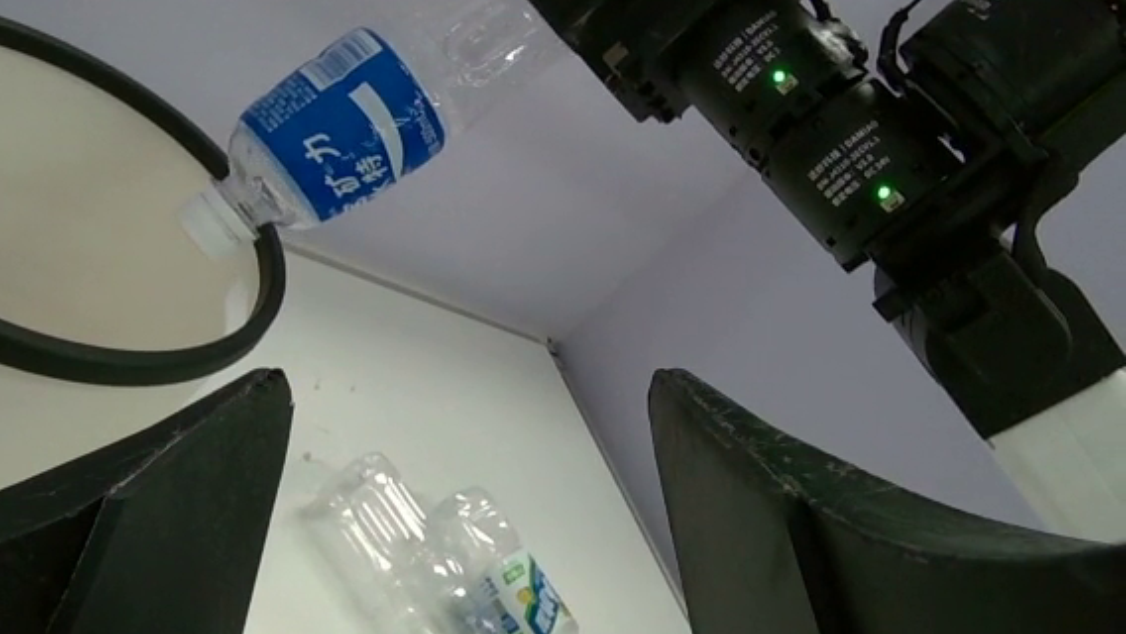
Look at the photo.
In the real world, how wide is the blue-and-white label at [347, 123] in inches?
That'd be about 2.5 inches.

